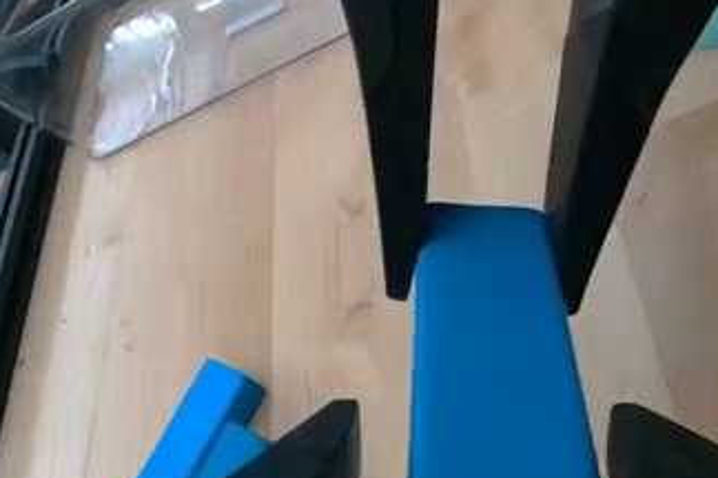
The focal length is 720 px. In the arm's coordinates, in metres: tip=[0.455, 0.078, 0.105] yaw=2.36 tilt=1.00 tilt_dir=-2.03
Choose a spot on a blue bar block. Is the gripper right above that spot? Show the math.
Blue bar block: pixel (499, 417)
Where the gripper would land: (493, 438)
Offset right in the image: about 0.007 m
Offset up in the image: about -0.004 m
Image right, in the arm's axes = (cos(yaw), sin(yaw)) = (cos(2.36), sin(2.36)) = (-0.710, 0.704)
Image up, in the arm's axes = (-sin(yaw), cos(yaw)) = (-0.704, -0.710)
Move = offset right * image right + offset up * image up = 0.007 * (-0.710, 0.704) + (-0.004) * (-0.704, -0.710) = (-0.002, 0.008) m
New position = tip + move = (0.455, 0.078) + (-0.002, 0.008) = (0.453, 0.086) m
Length of the move = sqrt((-0.002)^2 + 0.008^2) = 0.008 m
Lined up (within 0.02 m)? 0.008 < 0.02, so yes
